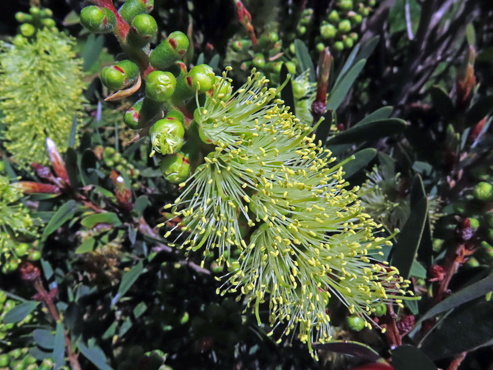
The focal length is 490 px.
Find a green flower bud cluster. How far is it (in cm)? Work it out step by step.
Location: (116, 162)
Edges: (95, 148), (138, 176)
Size in the image = √((138 - 95)² + (176 - 148)²) = 51 px
Physical size ≈ 1.8 cm
Depth = focal length · physical size / size in the image = 490 · 1.8 / 51 = 17.3 cm
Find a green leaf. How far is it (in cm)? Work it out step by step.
Location: (411, 230)
Edges: (401, 275), (420, 176)
Size in the image = √((420 - 401)² + (275 - 176)²) = 101 px
Physical size ≈ 2.3 cm
Depth = focal length · physical size / size in the image = 490 · 2.3 / 101 = 11.2 cm
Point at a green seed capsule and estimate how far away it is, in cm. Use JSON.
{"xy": [169, 51], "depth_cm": 9.6}
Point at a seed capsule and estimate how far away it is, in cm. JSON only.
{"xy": [120, 75], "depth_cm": 9.3}
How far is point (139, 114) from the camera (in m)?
0.098
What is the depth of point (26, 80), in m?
0.185
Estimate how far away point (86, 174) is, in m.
0.152
